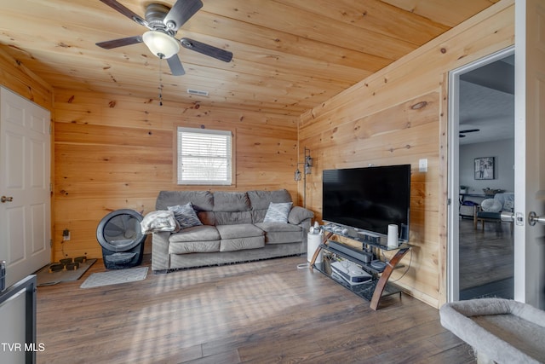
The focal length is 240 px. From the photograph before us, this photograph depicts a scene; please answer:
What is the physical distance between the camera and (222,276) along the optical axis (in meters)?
2.83

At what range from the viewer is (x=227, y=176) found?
4.23 meters

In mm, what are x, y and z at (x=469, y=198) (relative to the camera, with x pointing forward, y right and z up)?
(8078, 6697, -550)

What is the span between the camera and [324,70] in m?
2.79

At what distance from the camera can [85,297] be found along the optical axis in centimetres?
231

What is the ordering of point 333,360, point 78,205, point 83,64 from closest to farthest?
1. point 333,360
2. point 83,64
3. point 78,205

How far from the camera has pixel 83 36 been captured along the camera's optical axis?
215 cm

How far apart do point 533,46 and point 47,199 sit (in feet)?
15.7

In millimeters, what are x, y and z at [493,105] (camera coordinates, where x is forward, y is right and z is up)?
(4234, 3935, 1365)

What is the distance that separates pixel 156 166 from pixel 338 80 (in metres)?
3.02

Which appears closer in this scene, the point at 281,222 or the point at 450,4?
the point at 450,4

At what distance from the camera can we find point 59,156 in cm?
337

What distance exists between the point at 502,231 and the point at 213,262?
6163 millimetres

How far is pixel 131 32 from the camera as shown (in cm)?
212

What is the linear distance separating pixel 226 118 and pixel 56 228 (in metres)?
2.97

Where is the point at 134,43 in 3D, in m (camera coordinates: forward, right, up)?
(1.88, -1.10, 1.10)

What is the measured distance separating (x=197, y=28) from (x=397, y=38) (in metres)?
1.79

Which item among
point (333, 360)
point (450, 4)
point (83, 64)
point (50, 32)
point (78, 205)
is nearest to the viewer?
point (333, 360)

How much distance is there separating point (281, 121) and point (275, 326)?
354cm

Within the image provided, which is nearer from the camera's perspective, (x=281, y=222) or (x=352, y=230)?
(x=352, y=230)

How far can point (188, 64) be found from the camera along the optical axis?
2674mm

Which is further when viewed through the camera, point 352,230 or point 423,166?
point 352,230

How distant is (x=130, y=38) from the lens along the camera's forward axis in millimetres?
1822
